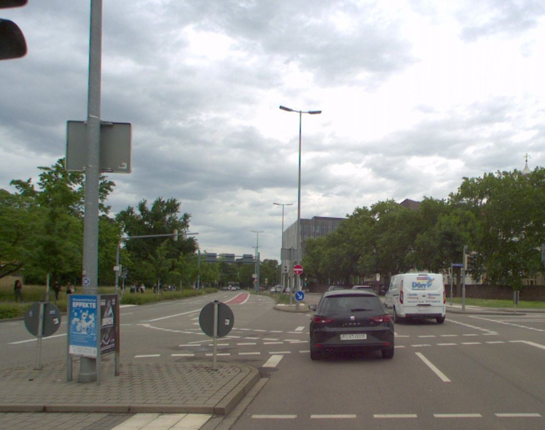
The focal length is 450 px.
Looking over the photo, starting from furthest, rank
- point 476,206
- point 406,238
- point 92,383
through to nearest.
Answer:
point 406,238 → point 476,206 → point 92,383

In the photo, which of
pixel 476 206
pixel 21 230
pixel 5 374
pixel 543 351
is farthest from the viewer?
pixel 476 206

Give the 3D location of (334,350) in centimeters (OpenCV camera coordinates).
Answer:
(114, 243, 782)

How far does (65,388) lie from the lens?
657 cm

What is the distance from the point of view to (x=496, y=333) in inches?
507

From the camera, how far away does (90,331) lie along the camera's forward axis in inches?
262

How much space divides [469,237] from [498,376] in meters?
46.8

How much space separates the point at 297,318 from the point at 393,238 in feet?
188

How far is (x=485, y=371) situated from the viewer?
7139 millimetres

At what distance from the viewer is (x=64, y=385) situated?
6.77 meters

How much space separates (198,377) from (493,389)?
4.57 m

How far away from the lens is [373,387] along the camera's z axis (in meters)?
6.55

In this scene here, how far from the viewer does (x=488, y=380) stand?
21.2 feet

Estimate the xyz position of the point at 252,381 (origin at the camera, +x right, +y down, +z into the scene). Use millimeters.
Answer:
(-290, 2520, 6663)

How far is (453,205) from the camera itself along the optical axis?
2517 inches

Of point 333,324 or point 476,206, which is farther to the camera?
point 476,206

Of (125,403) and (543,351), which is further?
(543,351)

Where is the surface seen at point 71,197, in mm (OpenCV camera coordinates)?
(-19794, -1295, 50067)

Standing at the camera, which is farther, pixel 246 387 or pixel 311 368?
pixel 311 368

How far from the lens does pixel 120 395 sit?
5.96m

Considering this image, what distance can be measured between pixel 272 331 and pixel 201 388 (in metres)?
9.45

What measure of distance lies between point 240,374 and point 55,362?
15.5 feet

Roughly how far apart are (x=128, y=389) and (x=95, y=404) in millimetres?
806
